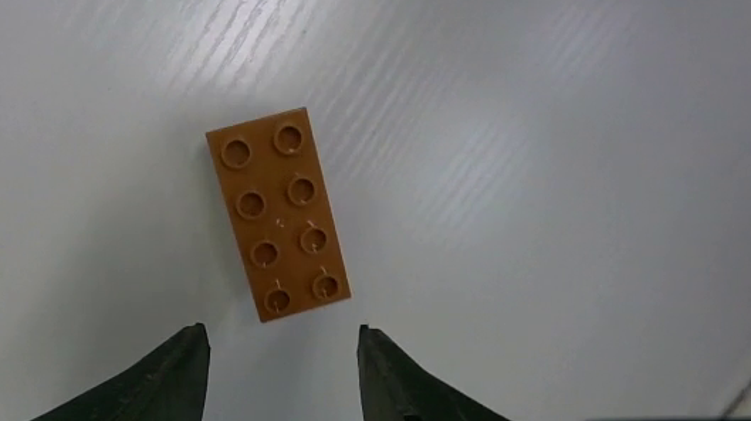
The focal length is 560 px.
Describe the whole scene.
A brown-orange toy brick with two rows of four round studs lies on a smooth, pale grey surface. Two dark gripper fingers reach in from the bottom edge of the view. Soft light reflects off the surface.
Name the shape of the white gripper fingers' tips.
The gripper fingers are black, not white; their tips look blunt.
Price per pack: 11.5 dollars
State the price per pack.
The price per pack is 11.5 dollars.
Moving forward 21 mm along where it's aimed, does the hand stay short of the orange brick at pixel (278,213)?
Yes
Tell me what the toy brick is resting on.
A pale grey surface
